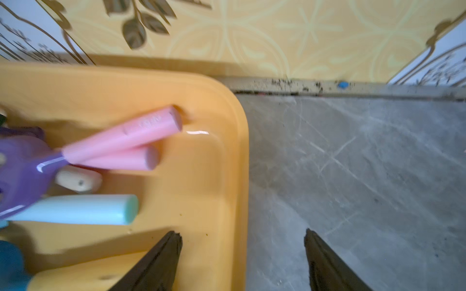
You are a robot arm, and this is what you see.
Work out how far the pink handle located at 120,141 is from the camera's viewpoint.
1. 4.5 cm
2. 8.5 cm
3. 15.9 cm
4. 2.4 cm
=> 3
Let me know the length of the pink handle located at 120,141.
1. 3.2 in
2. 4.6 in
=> 2
